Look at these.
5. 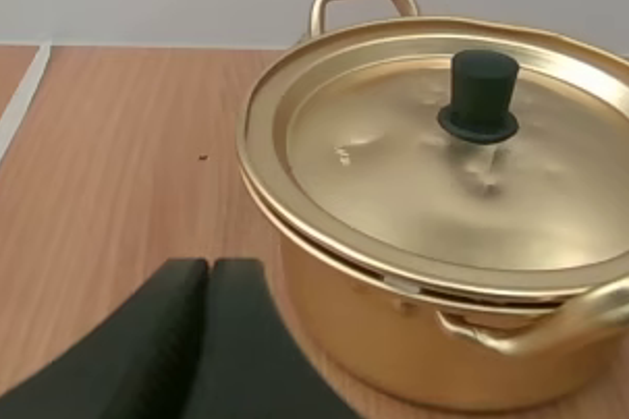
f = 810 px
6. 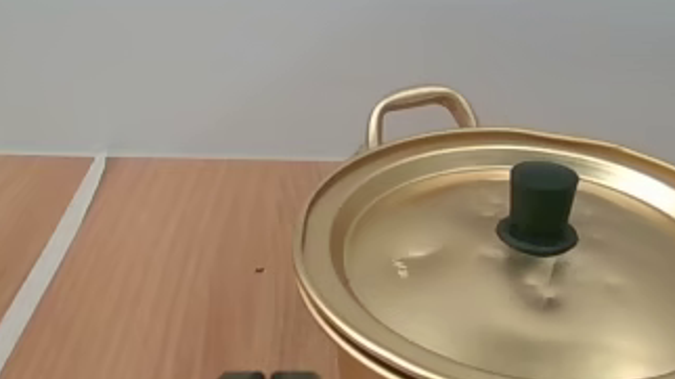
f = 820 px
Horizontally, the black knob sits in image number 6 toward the right.
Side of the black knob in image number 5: right.
